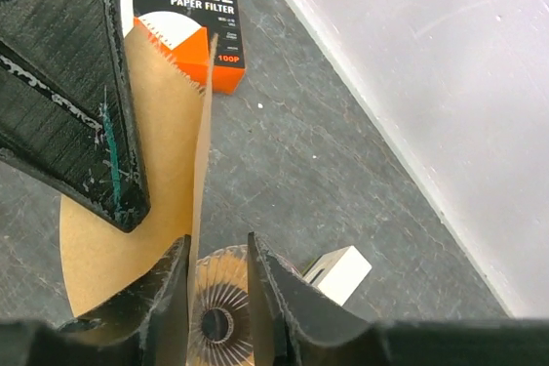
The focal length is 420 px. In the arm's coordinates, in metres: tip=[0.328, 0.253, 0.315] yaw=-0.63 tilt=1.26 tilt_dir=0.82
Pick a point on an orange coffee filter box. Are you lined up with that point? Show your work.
Orange coffee filter box: at (184, 3)
Where the gripper would land if lowered straight down: (119, 314)
Gap right in the image: about 0.039 m
Gap up in the image: about 0.350 m
Image right, in the arm's axes = (cos(yaw), sin(yaw)) = (cos(-0.63), sin(-0.63)) = (0.808, -0.589)
Image up, in the arm's axes = (-sin(yaw), cos(yaw)) = (0.589, 0.808)
Move = gap right * image right + gap up * image up = 0.039 * (0.808, -0.589) + 0.350 * (0.589, 0.808) = (0.238, 0.260) m
Goal = tip + move = (0.328, 0.253) + (0.238, 0.260) = (0.566, 0.513) m
Distance to move = sqrt(0.238^2 + 0.260^2) = 0.352 m
Lined up (within 0.02 m)? 0.352 >= 0.02, so no
